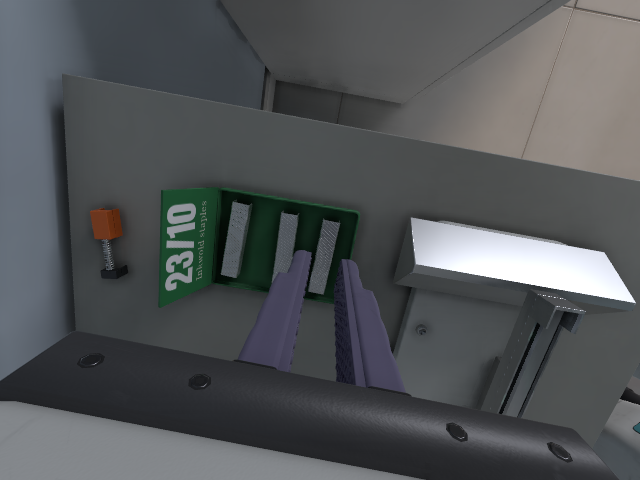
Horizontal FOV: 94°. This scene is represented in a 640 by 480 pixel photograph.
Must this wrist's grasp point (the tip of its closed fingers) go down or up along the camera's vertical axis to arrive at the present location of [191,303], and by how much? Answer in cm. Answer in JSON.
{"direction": "down", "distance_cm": 3.4}

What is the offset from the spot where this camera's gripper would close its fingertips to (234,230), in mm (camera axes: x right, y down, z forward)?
(-67, -29, 21)

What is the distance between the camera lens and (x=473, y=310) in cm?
24.1

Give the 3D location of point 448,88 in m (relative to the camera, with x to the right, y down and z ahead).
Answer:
(0.392, -0.462, 0.911)

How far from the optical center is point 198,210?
212mm

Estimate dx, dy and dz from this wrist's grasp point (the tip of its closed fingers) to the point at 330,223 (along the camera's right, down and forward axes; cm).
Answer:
(0.6, -3.4, 1.8)

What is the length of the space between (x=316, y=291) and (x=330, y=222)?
2.27 inches

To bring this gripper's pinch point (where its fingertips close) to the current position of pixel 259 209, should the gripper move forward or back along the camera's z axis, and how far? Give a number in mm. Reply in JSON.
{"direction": "forward", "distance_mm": 26}

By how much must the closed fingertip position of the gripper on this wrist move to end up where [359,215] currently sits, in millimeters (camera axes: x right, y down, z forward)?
(28, -40, 20)

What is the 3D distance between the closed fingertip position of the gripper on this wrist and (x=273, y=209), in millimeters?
65

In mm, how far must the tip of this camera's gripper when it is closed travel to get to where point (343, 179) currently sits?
72

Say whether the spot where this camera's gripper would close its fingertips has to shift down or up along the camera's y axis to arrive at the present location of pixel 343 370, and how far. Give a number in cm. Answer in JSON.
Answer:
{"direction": "down", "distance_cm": 2.7}

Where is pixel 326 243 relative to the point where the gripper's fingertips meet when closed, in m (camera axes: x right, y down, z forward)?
(0.003, -0.019, 0.022)

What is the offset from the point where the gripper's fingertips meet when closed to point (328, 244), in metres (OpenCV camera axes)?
(0.004, -0.018, 0.022)

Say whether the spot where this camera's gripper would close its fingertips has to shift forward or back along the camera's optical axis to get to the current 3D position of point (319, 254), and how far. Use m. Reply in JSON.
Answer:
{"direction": "forward", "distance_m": 0.025}

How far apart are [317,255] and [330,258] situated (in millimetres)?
10

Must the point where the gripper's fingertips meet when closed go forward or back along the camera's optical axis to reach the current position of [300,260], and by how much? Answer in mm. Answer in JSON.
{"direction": "back", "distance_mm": 25}

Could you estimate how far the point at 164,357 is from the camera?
71mm

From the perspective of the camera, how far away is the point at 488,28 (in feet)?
1.274
